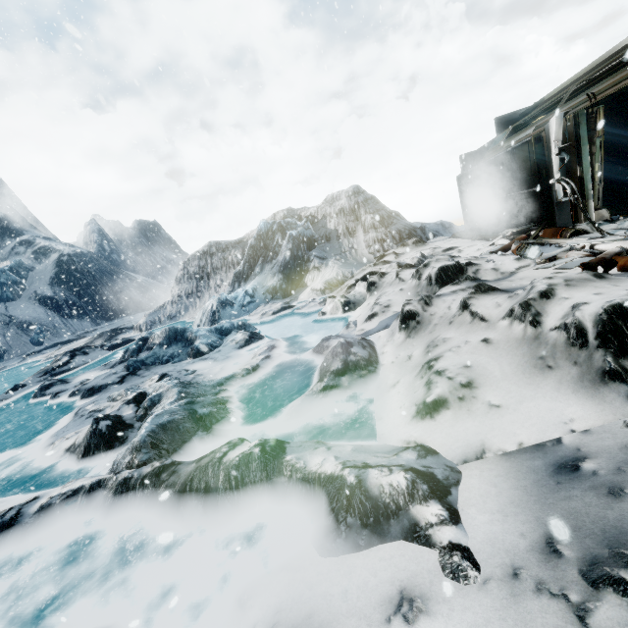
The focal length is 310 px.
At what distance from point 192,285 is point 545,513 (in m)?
25.9

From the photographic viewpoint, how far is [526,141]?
9.23 m

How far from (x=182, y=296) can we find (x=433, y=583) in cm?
2559

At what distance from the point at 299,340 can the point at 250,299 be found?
8.54 m

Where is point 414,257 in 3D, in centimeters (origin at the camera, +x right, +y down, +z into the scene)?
(375, -210, 1171)

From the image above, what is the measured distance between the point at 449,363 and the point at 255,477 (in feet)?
10.1

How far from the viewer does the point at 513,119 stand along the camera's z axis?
48.6ft

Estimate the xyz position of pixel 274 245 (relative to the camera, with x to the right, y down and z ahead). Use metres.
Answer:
(-2.76, -4.73, 21.78)

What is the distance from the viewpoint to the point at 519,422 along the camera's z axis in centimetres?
337

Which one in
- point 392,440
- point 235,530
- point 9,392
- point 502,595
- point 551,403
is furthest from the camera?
point 9,392

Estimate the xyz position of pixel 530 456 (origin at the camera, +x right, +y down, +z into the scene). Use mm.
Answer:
(2062, 1361, 2992)

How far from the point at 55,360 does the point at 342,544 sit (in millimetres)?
19622

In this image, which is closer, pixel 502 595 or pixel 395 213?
pixel 502 595

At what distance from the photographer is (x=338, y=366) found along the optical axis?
6277mm

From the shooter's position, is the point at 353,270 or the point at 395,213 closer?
the point at 353,270

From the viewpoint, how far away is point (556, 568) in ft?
6.39

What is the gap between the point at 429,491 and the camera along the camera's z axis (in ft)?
9.57

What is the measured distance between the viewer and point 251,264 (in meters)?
21.5

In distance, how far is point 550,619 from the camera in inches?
68.9

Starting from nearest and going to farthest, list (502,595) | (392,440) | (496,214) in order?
(502,595) < (392,440) < (496,214)

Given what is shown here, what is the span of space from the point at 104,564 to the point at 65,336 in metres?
38.1

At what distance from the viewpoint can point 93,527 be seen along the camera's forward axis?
170 inches

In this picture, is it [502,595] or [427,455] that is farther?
[427,455]
